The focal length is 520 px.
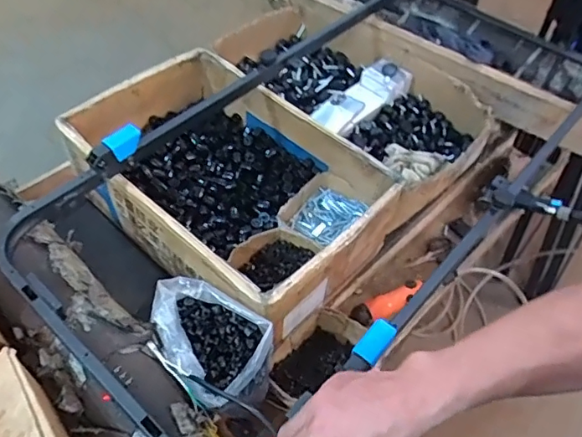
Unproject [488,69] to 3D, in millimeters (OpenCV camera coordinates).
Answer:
(403, -305, 1067)

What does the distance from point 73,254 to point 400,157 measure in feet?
1.916

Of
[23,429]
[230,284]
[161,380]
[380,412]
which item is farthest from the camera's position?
[230,284]

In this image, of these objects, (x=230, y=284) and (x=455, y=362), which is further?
(x=230, y=284)

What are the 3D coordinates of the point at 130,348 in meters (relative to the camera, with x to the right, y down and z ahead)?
(-0.203, 0.164, 0.656)

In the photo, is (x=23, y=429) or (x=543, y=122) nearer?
(x=23, y=429)

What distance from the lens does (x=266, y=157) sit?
3.363ft

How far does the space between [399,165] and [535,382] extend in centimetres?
55.8

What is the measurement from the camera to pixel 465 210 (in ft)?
3.691

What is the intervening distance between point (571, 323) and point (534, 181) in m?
0.809

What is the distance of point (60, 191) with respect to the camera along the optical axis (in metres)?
0.732

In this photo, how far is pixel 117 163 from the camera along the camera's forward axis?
2.568ft

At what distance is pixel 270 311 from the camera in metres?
0.710

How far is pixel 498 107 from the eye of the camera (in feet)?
3.665

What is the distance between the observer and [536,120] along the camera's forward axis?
107.9 cm

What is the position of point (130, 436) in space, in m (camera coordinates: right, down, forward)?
(-0.180, 0.244, 0.582)

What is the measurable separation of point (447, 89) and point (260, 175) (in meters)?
0.452

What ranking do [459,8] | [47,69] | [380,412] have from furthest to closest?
[47,69] > [459,8] > [380,412]

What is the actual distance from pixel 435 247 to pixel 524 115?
0.338 meters

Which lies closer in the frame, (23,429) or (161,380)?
(23,429)

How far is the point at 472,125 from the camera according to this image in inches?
43.14

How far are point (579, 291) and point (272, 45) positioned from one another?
1.028 metres

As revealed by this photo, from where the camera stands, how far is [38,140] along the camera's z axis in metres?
2.121
